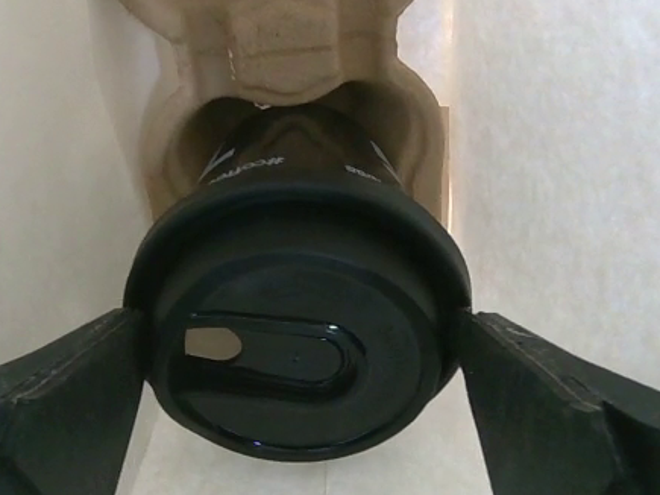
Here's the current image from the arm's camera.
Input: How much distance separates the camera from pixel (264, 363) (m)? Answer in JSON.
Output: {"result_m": 0.137}
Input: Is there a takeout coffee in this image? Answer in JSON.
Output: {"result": true}
